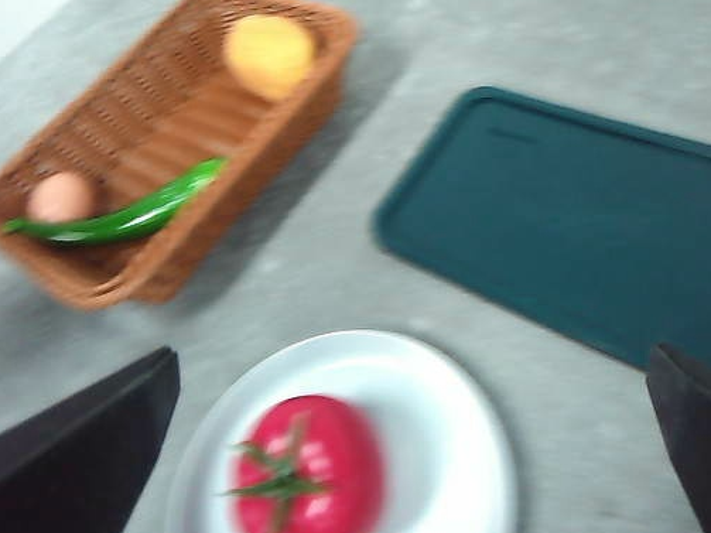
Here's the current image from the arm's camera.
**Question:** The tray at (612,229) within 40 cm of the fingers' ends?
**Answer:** yes

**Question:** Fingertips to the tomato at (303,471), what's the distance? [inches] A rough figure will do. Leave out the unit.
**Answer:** 8

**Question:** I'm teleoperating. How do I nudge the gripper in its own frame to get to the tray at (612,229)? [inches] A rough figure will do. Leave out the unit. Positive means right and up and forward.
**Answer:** (5, -3, 11)

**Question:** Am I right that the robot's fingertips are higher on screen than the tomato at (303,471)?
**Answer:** yes

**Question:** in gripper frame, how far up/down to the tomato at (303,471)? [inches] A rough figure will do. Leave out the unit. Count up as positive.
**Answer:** -6

